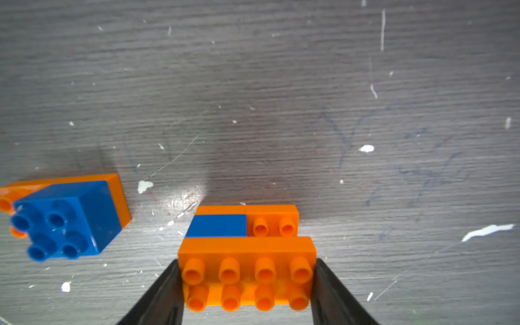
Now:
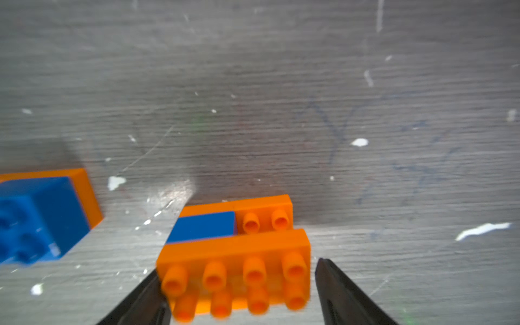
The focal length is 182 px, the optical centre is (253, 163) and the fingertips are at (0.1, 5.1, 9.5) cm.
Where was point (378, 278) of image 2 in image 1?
[387, 279]
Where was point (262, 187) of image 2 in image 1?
[276, 190]
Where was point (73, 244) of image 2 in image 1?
[108, 242]
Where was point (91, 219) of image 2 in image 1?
[122, 220]
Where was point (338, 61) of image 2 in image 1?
[346, 77]
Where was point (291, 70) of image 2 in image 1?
[304, 85]
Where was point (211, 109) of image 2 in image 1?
[232, 120]
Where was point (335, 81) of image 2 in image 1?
[343, 94]
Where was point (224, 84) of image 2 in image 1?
[244, 98]
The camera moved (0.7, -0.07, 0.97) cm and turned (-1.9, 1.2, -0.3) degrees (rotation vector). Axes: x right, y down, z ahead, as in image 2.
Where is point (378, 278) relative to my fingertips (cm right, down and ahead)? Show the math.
Match in image 1: (387, 279)
Lens distortion: small
Without the rotation = (387, 279) rotated by (1.9, -1.2, 0.3) degrees = (378, 270)
Disparity in y = 270 - 278 = -8 px, too small to triangulate
Estimated depth ~ 12.7 cm
Right of the camera ~ 8.8 cm
Down from the camera ~ 7.5 cm
Offset = (right, down, depth) - fingertips = (8.8, 7.5, 12.7) - (0.1, 5.1, 9.5) = (8.7, 2.4, 3.2) cm
Would the fingertips close on that exact spot? no
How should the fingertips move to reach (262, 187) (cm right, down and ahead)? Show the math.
Match in image 1: (276, 190)
Lens distortion: small
Without the rotation = (276, 190) rotated by (1.9, -1.2, 0.3) degrees = (272, 184)
Disparity in x = 272 - 262 = 10 px
Pixels from centre = 272 - 253 = 19 px
Depth = (focal length * move right - pixels from centre * move ahead) / disparity = (182 * 0.7 - 19 * 0.97) / 10 = (127.4 - 18.43) / 10 = 108.97 / 10 = 10.9 cm
Right of the camera = (x - centre x) * depth / focal length = (262 - 253) * 10.9 / 182 = 0.5 cm
Down from the camera = (y - centre y) * depth / focal length = (187 - 163) * 10.9 / 182 = 1.4 cm
Offset = (right, down, depth) - fingertips = (0.5, 1.4, 10.9) - (0.1, 5.1, 9.5) = (0.4, -3.7, 1.4) cm
Would the fingertips close on that exact spot? no
